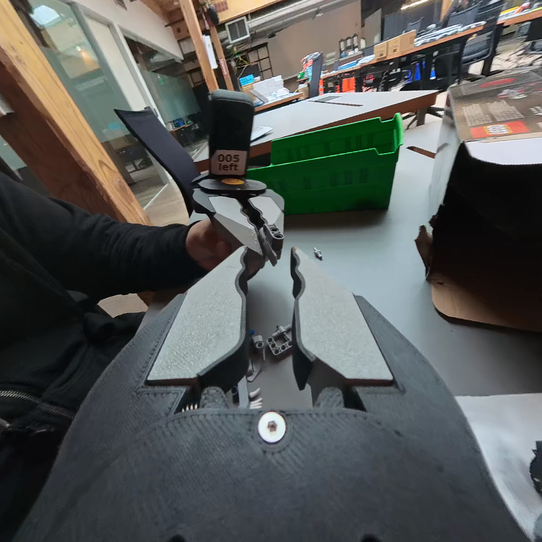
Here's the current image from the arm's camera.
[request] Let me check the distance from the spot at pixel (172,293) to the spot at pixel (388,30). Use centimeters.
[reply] 698.4 centimeters
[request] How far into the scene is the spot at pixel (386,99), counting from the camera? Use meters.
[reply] 0.766 meters
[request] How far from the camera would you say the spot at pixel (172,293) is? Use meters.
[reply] 0.369 meters
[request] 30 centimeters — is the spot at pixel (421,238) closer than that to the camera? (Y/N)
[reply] Y
